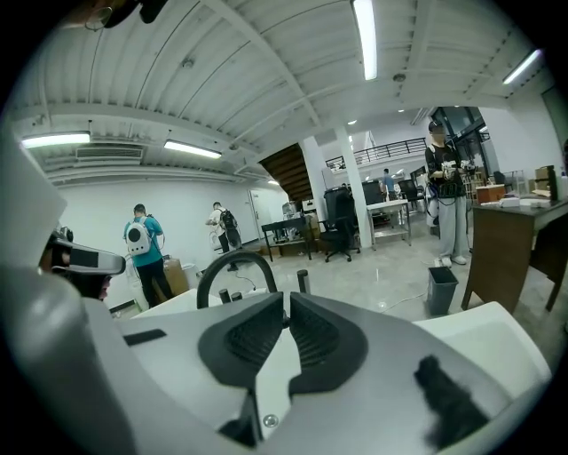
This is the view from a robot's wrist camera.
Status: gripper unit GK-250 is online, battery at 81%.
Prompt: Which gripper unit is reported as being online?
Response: The gripper unit reported as online is GK-250.

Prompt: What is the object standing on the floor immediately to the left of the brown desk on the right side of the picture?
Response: It is a waste bin.

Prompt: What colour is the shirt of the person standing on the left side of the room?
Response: The shirt is teal.

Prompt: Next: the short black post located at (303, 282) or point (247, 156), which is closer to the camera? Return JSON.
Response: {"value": "short black post located at (303, 282)"}

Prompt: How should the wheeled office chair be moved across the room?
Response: Roll it slowly by its backrest.

